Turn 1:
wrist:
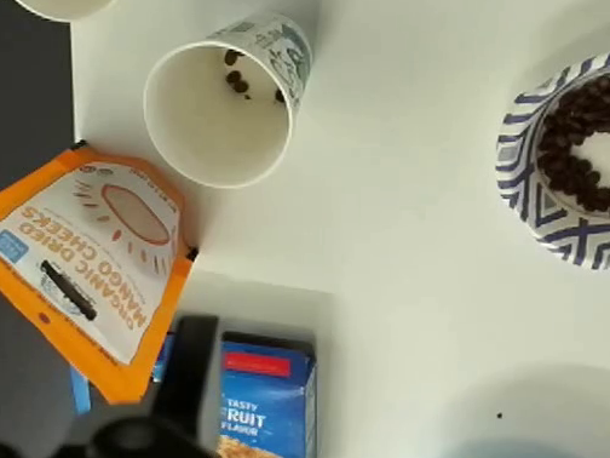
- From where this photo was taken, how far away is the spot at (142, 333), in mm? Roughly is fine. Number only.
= 560
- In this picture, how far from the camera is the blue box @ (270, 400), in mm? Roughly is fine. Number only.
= 685
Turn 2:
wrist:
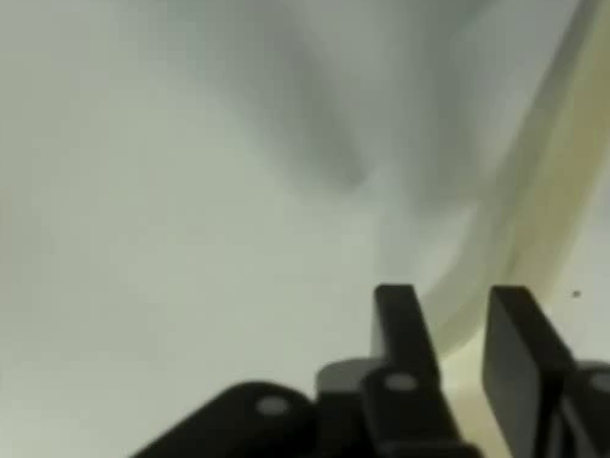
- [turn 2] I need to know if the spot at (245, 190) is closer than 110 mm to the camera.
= No.
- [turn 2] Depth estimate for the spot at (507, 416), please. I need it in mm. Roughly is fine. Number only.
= 159
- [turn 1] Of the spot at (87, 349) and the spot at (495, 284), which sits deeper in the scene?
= spot at (495, 284)
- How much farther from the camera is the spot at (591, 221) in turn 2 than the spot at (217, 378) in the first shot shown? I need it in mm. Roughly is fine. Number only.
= 33
